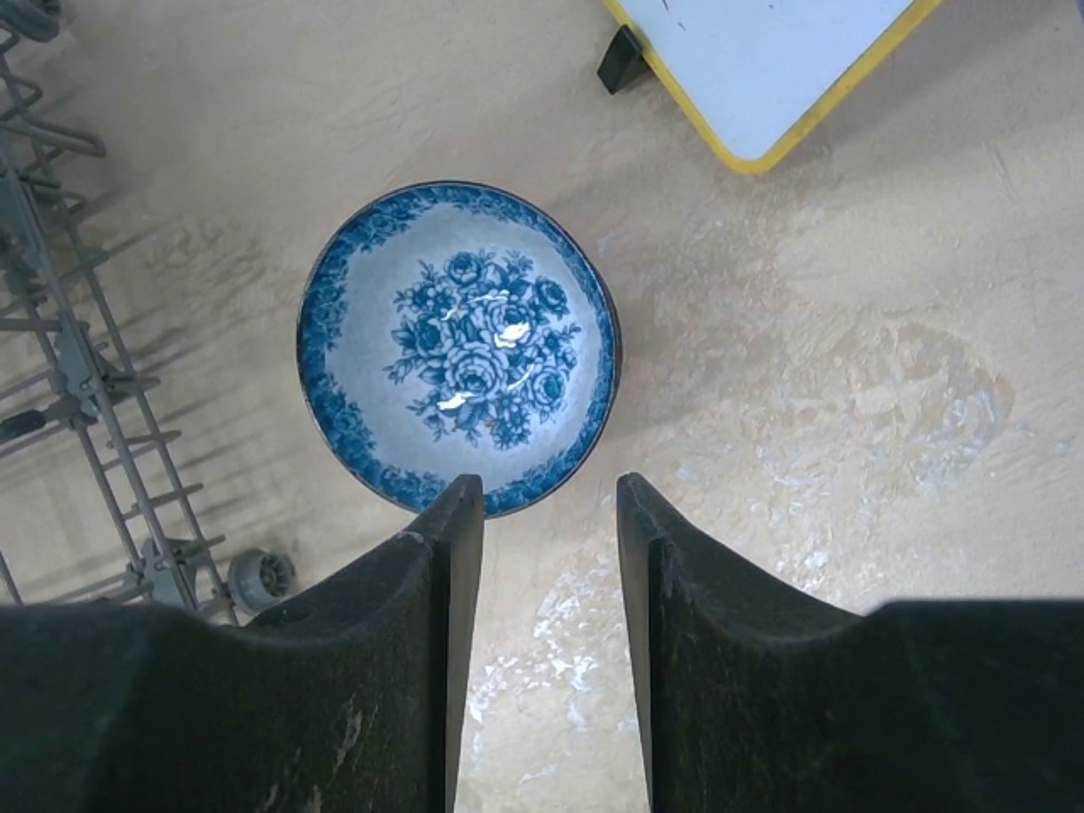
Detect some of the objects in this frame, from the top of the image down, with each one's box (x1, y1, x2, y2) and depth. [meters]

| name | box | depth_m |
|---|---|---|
| whiteboard with yellow frame | [605, 0, 940, 173] | 0.251 |
| gray dish rack | [0, 19, 293, 623] | 0.294 |
| blue floral bowl | [296, 181, 622, 517] | 0.277 |

